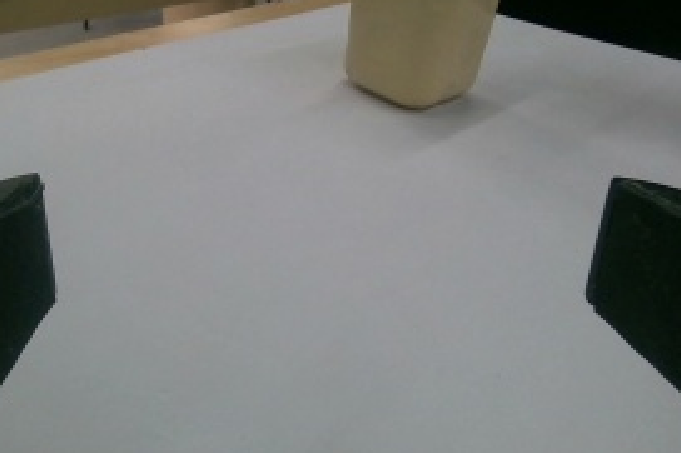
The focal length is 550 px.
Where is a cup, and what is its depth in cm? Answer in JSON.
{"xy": [424, 11], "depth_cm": 35.5}
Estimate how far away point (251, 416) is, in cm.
18.8
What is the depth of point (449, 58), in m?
0.374
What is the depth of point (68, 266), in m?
0.243
